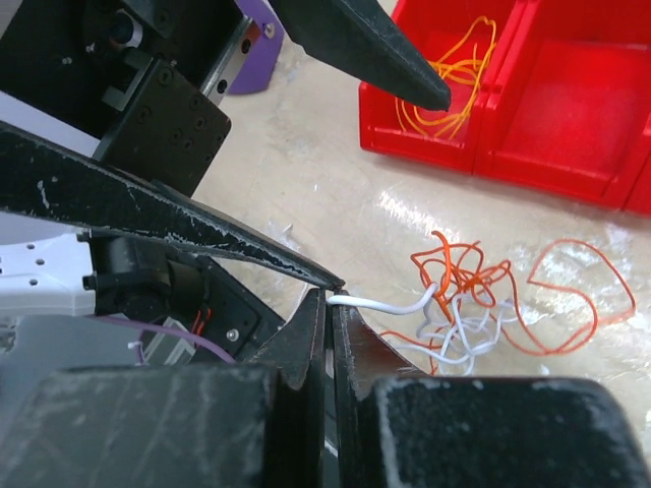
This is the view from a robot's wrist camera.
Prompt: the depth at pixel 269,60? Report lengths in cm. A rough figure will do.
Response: 53

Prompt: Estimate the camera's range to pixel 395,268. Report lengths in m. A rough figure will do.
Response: 0.41

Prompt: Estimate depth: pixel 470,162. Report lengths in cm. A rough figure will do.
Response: 36

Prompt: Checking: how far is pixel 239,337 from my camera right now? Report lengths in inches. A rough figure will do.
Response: 17

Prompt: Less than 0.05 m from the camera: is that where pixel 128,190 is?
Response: No.

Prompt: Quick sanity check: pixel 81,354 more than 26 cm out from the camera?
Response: Yes.

